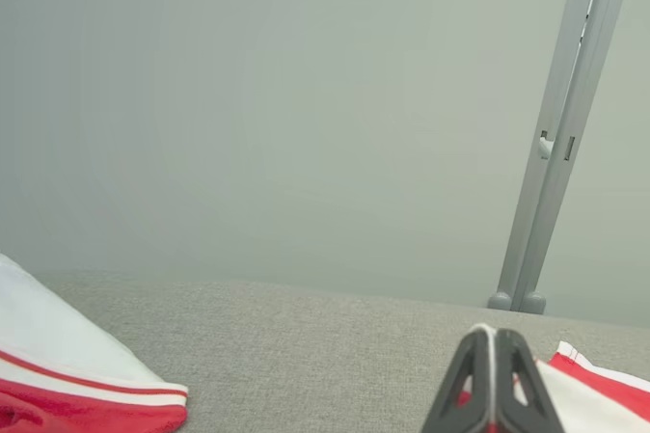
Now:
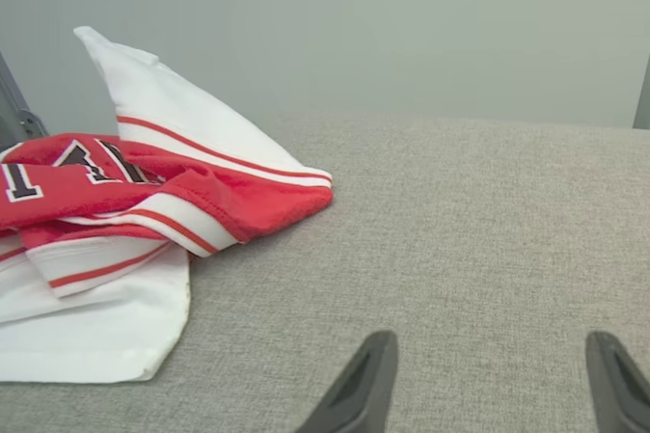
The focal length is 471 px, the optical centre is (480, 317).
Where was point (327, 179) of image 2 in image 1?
[182, 395]
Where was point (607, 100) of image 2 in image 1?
[475, 260]
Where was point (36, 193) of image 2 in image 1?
out of view
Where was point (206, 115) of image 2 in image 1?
[48, 325]
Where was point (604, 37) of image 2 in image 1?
[472, 209]
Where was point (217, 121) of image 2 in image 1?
[60, 332]
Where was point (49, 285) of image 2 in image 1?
out of view
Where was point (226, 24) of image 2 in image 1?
[90, 155]
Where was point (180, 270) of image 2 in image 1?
out of view
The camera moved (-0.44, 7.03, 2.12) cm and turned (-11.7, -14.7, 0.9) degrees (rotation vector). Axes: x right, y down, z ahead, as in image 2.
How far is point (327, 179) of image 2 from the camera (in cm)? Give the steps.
Same point in image 1: (182, 395)
Lens distortion: small
Corrected for the turn = (182, 395) rotated by (11.7, 14.7, -0.9) degrees = (333, 298)
Shift in y = 298 - 179 = 119 px
Pixels from centre = 298 - 317 = -19 px
Depth = (focal length * move down - pixels from centre * move ahead) / shift = (471 * 7.03 - (-19) * 2.12) / 119 = (3311.13 - (-40.28)) / 119 = 3351.41 / 119 = 28.2 cm
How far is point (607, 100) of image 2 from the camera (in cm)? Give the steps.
Same point in image 1: (475, 260)
Lens distortion: small
Corrected for the turn = (475, 260) rotated by (11.7, 14.7, -0.9) degrees = (600, 154)
Shift in y = 154 - 100 = 54 px
Pixels from centre = 154 - 317 = -163 px
Depth = (focal length * move down - pixels from centre * move ahead) / shift = (471 * 7.03 - (-163) * 2.12) / 54 = (3311.13 - (-345.56)) / 54 = 3656.69 / 54 = 67.7 cm
